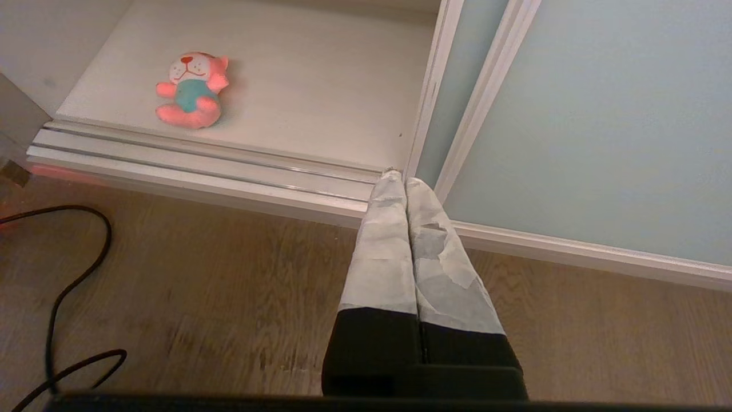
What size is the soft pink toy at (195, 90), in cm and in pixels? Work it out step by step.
True size ~ 11.8 cm
Edges: (157, 83), (217, 94)
Size in the image = sqrt((217 - 157)**2 + (94 - 83)**2) = 61 px
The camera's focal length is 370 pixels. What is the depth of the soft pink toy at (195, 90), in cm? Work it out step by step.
Depth = focal length * true size / size in the image = 370 * 11.8 / 61 = 71.6 cm
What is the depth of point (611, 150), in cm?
44.3
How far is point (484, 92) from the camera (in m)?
0.389
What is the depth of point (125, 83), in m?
0.771
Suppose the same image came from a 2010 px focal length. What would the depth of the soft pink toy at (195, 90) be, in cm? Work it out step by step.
Depth = focal length * true size / size in the image = 2010 * 11.8 / 61 = 388.8 cm
